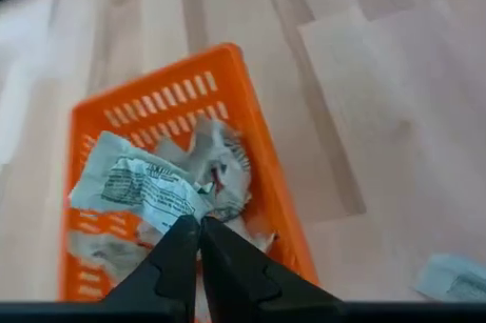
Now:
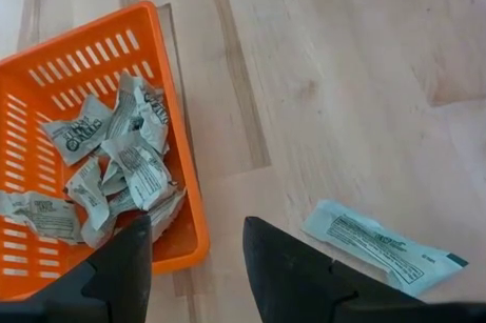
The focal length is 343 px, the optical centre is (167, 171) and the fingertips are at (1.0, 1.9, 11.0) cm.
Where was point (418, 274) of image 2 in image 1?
out of view
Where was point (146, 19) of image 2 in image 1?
[227, 60]
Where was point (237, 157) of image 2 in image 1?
[325, 202]
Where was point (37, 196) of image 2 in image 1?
[111, 238]
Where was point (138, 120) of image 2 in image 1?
[216, 163]
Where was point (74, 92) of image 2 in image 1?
[147, 132]
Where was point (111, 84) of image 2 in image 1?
[185, 125]
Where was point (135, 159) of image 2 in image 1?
[213, 207]
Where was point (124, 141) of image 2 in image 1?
[201, 185]
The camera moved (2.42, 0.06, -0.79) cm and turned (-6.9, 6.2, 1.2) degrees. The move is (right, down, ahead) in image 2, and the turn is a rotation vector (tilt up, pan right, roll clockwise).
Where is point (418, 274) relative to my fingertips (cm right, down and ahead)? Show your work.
Match in image 1: out of view, so can't triangulate
Depth ≈ 14.9 cm
Right of the camera ≈ 11.1 cm
Down from the camera ≈ 4.6 cm
Offset = (right, down, depth) − fingertips = (11.1, 4.6, 14.9) − (1.0, 1.9, 11.0) = (10.1, 2.7, 3.9) cm
Between the fingers? no
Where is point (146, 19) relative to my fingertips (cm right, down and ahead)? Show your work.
Match in image 1: (227, 60)
Lens distortion: small
With the camera's turn undone = (227, 60) rotated by (6.9, -6.2, -1.2) degrees = (188, 13)
Disparity in x = 188 − 146 = 42 px
Pixels from centre = 188 − 167 = 21 px
Depth = (focal length × move right − pixels from centre × move ahead) ÷ disparity = (343 × 2.42 − 21 × (-0.79)) ÷ 42 = (830.06 − (-16.59)) ÷ 42 = 846.65 ÷ 42 = 20.2 cm
Right of the camera ≈ -1.3 cm
Down from the camera ≈ -9.1 cm
Offset = (right, down, depth) − fingertips = (-1.3, -9.1, 20.2) − (1.0, 1.9, 11.0) = (-2.3, -11.0, 9.2) cm
Between the fingers? no
